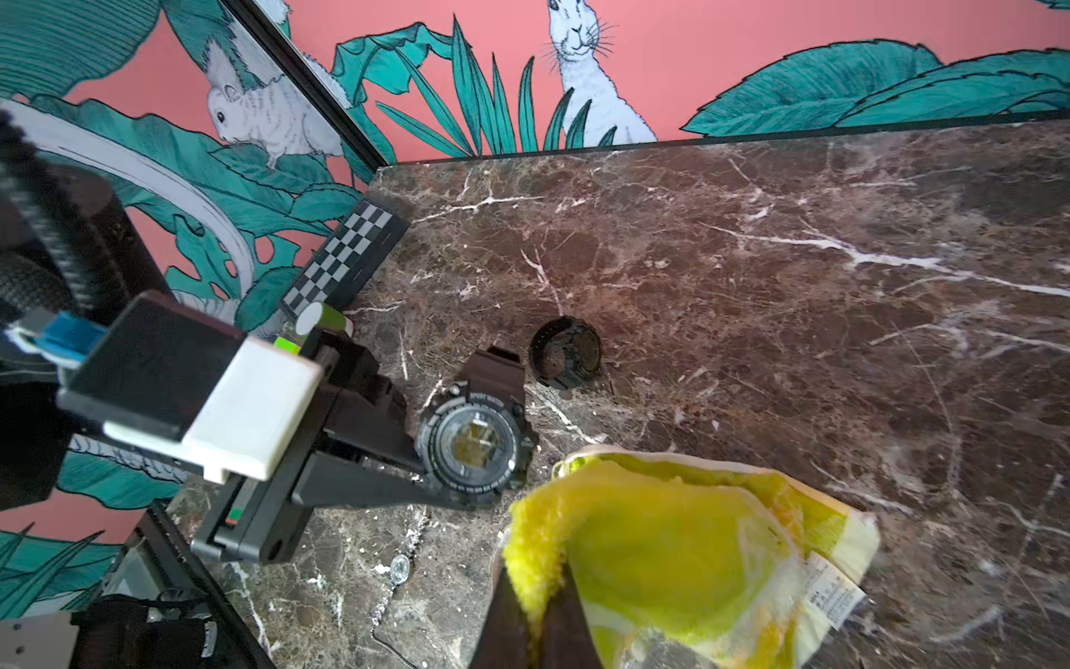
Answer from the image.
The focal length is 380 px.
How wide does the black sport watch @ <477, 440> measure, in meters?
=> Something like 0.047 metres.
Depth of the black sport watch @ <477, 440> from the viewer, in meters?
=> Somewhere near 0.165 metres.
